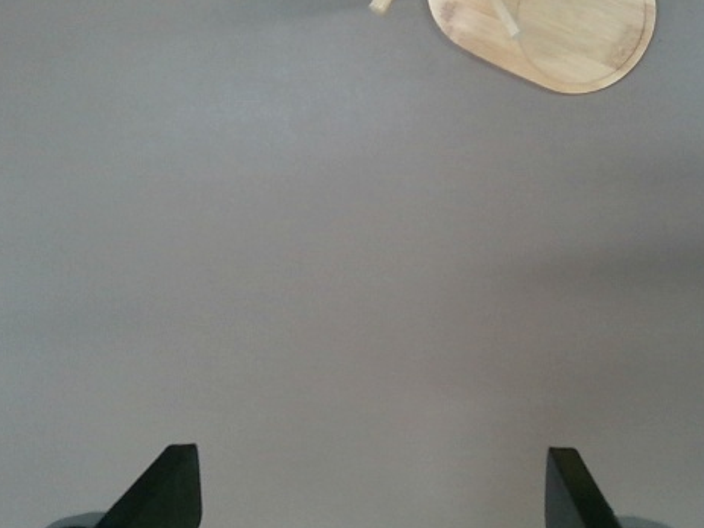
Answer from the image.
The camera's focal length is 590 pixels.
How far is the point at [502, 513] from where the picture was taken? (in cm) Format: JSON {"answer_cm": 68}
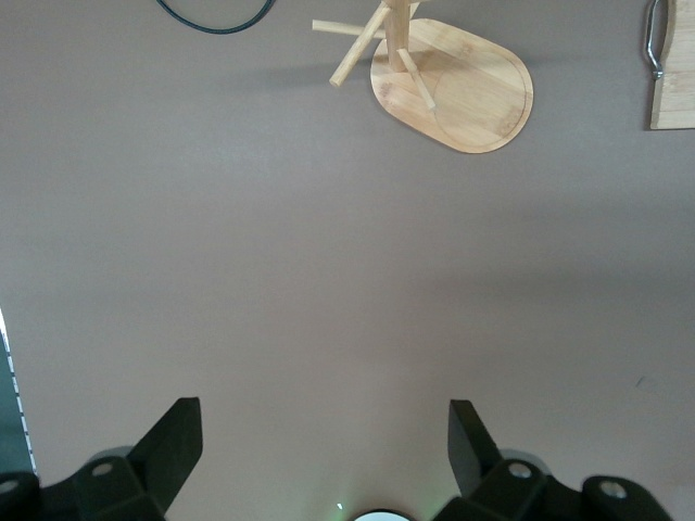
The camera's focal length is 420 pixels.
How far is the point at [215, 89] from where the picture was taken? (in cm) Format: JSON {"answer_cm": 60}
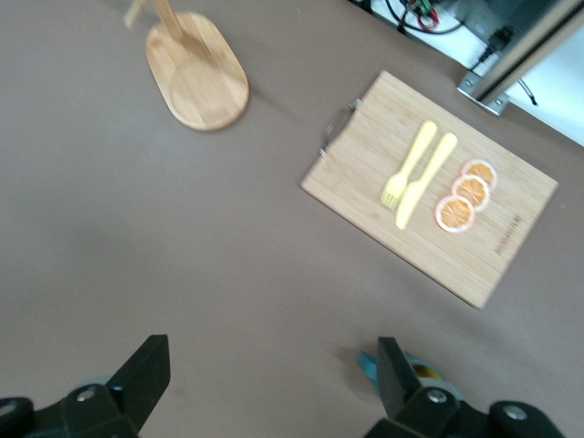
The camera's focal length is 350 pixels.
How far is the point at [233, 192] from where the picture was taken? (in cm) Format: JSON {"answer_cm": 57}
